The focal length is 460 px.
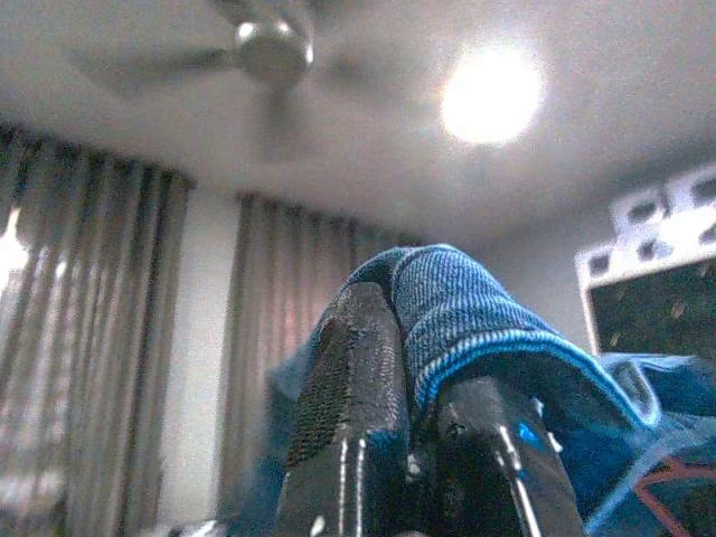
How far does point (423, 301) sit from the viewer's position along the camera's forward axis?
7.6cm

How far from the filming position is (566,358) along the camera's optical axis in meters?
0.064

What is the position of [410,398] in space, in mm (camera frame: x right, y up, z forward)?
(7, -17, 61)

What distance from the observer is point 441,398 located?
60 mm

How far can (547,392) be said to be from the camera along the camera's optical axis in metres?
0.067

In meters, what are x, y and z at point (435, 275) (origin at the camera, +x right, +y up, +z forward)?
(0.013, -0.001, 0.081)

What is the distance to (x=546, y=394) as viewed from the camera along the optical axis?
0.068 meters

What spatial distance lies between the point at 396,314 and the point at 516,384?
0.91 inches

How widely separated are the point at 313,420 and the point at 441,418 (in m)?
0.016

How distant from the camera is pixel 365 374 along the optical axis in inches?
2.37

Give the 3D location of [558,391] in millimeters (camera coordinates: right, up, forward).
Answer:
(29, -18, 67)

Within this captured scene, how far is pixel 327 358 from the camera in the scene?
67 millimetres

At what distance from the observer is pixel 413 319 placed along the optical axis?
0.238ft

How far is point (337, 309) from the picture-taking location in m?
0.084
